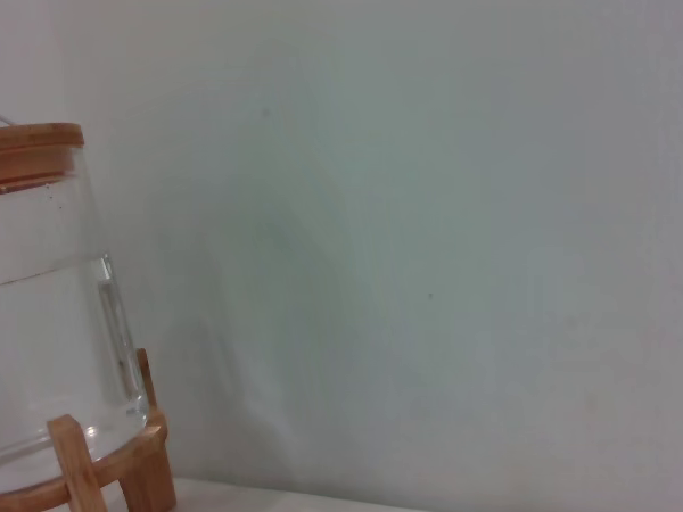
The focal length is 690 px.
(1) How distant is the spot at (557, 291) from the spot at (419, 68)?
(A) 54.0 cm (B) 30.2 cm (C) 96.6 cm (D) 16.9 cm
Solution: (D)
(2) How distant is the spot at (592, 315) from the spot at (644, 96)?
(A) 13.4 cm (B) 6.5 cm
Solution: (A)
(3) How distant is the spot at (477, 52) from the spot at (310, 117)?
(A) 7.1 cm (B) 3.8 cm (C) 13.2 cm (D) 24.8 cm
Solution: (C)
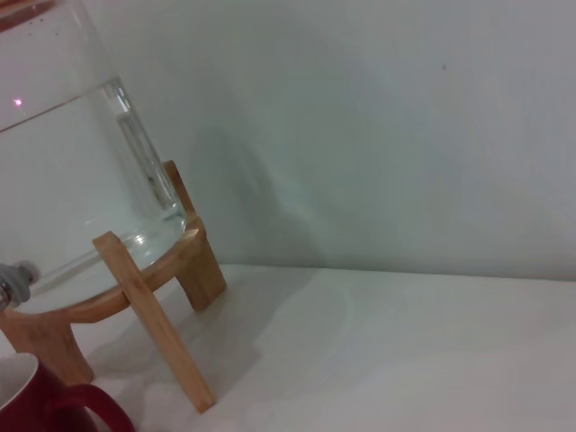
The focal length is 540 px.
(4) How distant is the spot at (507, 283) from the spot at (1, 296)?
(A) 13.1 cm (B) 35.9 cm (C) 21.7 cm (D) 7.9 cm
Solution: (B)
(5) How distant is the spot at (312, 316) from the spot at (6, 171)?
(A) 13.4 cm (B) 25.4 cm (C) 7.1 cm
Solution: (B)
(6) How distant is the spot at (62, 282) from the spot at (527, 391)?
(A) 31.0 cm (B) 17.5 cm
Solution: (A)
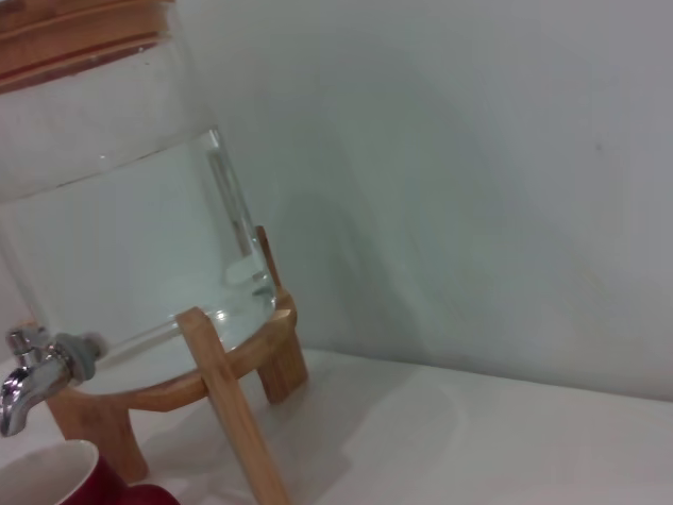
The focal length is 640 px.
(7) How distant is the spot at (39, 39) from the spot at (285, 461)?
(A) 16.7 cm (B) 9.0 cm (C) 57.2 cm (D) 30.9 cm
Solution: (D)
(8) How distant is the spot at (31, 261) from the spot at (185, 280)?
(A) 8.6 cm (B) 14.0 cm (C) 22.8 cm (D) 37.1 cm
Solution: (A)
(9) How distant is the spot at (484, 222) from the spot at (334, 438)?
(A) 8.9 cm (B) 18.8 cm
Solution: (B)
